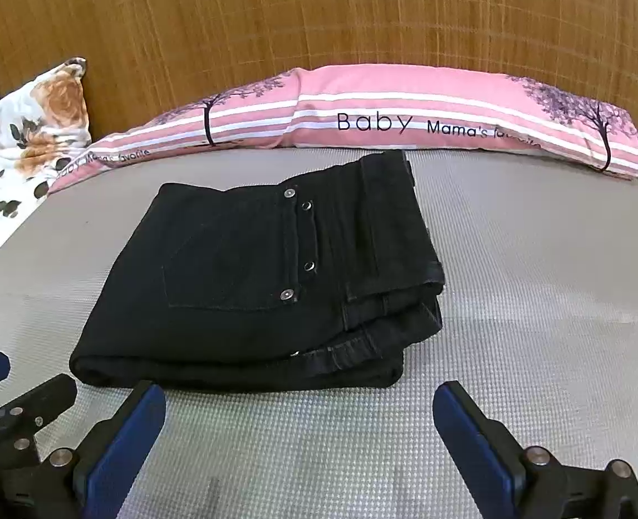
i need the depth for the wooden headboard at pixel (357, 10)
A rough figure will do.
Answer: ~0.46m
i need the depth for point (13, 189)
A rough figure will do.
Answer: ~0.53m
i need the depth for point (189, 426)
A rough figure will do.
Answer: ~0.19m
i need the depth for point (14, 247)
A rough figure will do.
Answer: ~0.42m
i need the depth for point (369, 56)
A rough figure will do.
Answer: ~0.51m
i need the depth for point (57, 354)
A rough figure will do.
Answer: ~0.24m
